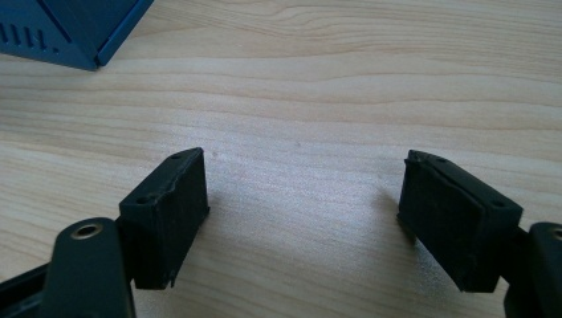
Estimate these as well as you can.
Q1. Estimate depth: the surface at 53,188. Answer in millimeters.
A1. Roughly 107 millimeters.

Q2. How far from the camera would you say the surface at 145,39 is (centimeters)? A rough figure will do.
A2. Roughly 15 centimeters.

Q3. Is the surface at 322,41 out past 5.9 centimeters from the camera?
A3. Yes.

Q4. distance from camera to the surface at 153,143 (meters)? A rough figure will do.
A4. Roughly 0.12 meters.

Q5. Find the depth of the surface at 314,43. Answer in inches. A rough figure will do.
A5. Roughly 6 inches.

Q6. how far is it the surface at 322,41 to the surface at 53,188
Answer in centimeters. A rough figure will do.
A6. Roughly 13 centimeters.

